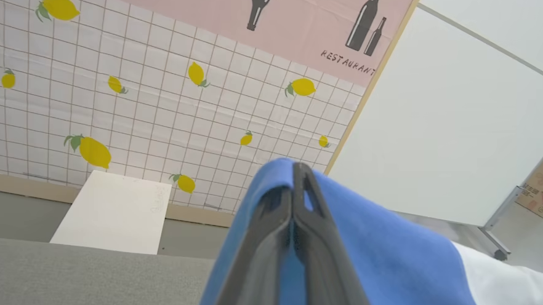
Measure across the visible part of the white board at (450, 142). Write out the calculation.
Physical size ~ 75.7 cm
Edges: (412, 213), (501, 52)
Size in pixels = sqrt((501 - 412)**2 + (213 - 52)**2) = 184 px
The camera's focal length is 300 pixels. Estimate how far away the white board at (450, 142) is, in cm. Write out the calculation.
Distance = focal length * physical size / size in pixels = 300 * 75.7 / 184 = 123.4 cm
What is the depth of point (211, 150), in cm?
87.5
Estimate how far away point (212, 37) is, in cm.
71.5
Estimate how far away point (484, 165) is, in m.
1.35
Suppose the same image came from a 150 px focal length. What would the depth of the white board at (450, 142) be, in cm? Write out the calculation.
Distance = focal length * physical size / size in pixels = 150 * 75.7 / 184 = 61.7 cm
